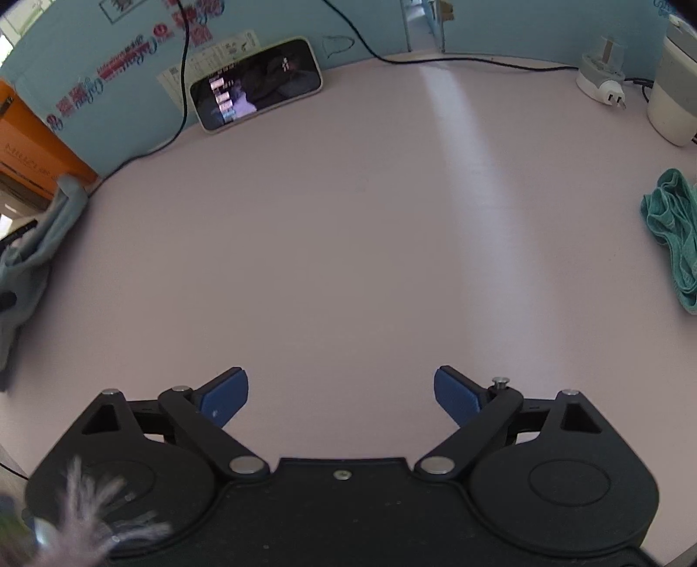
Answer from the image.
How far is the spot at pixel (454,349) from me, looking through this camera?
0.182 meters

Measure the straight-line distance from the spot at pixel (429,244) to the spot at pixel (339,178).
0.096 meters

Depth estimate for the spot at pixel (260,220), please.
0.256 meters

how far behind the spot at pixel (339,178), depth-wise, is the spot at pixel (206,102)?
0.052 meters

